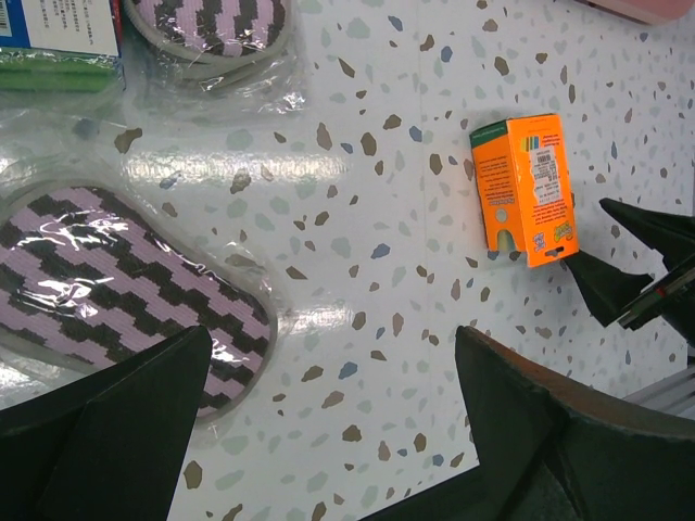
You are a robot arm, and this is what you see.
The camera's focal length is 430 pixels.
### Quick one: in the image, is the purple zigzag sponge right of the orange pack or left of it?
left

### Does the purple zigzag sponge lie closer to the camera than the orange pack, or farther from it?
closer

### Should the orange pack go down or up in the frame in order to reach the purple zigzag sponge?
down

